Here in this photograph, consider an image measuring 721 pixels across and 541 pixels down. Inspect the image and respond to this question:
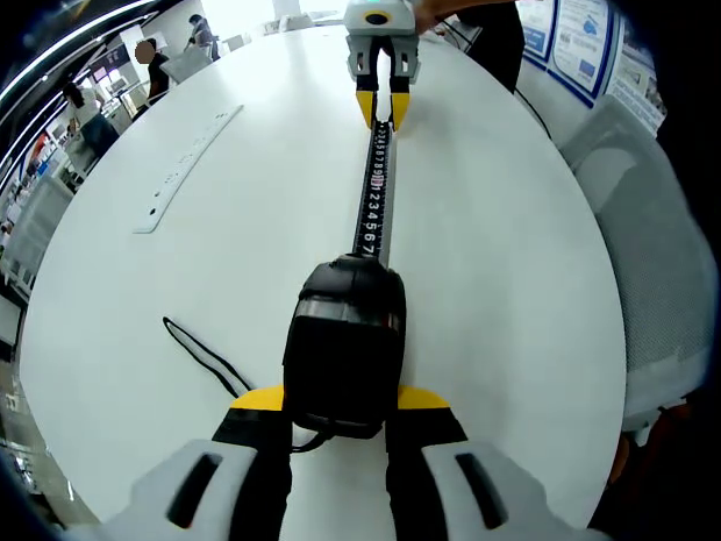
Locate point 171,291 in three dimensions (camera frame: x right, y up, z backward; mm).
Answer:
(-173, -18, -175)

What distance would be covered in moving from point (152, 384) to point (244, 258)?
14.4 cm

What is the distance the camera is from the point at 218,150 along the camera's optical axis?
0.884ft

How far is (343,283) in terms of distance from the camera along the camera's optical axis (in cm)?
9.0

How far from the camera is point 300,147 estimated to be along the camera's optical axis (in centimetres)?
25.7

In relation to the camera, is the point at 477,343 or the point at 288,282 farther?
the point at 288,282

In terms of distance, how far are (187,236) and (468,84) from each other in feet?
1.958

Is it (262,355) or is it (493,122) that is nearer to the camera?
(262,355)

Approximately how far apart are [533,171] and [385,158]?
20.8 cm

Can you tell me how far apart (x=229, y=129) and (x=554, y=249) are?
0.460 m

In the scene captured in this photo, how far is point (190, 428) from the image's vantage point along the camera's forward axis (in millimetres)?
123

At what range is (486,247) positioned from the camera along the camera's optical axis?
19.4cm

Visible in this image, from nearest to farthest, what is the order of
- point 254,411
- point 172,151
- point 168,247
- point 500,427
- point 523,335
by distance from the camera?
point 254,411
point 500,427
point 523,335
point 168,247
point 172,151

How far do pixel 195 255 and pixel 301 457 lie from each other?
0.193m

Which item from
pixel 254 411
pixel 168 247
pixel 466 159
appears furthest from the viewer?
pixel 466 159

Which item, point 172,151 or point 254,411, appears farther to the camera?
point 172,151

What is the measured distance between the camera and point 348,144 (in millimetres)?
257

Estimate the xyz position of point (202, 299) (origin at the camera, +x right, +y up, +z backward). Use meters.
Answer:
(-0.130, -0.024, -0.172)

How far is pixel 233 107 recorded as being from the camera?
341 millimetres

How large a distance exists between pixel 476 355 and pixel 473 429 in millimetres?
55

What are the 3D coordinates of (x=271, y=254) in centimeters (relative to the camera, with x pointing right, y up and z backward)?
(-7.2, 1.4, -19.1)

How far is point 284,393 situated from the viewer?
0.089m

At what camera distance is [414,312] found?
0.553ft
